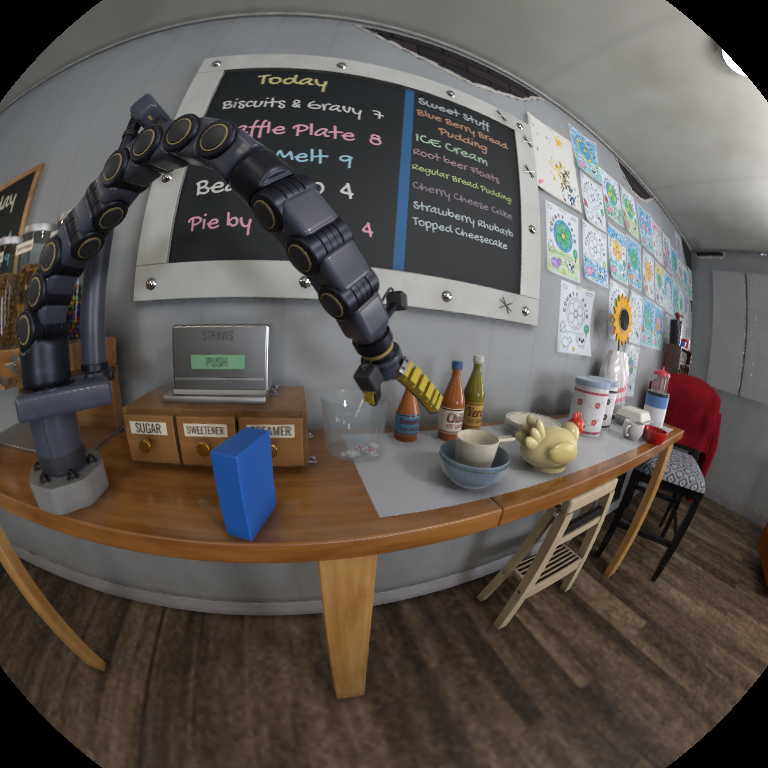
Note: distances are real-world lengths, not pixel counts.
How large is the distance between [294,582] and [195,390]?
0.769m

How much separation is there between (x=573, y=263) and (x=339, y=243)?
1.079 meters

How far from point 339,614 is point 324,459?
0.310 metres

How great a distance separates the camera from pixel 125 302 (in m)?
0.507

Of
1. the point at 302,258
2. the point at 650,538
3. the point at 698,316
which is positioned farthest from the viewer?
the point at 698,316

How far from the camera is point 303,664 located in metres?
0.626

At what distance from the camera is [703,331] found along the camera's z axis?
1.453 m

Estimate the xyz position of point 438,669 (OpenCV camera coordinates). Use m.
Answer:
(0.191, 1.003, 0.638)

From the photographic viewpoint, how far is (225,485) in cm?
28.5

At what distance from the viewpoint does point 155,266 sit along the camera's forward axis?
498mm

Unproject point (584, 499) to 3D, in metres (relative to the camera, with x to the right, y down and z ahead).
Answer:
(0.637, 0.367, 0.706)

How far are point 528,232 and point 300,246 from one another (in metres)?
0.867

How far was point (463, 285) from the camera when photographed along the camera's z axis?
0.745m

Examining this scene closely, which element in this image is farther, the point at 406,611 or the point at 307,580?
the point at 406,611

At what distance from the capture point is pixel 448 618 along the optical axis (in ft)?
2.885

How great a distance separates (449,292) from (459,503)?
53.5 cm

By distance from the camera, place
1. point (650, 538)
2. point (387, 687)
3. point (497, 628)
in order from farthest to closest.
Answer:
1. point (650, 538)
2. point (497, 628)
3. point (387, 687)

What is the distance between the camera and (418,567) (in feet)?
3.191

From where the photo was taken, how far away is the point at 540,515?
1149 millimetres

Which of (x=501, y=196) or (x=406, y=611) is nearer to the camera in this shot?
(x=501, y=196)

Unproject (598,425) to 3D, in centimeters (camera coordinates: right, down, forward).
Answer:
(68.2, 13.2, 72.9)

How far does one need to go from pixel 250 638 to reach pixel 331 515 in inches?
35.91
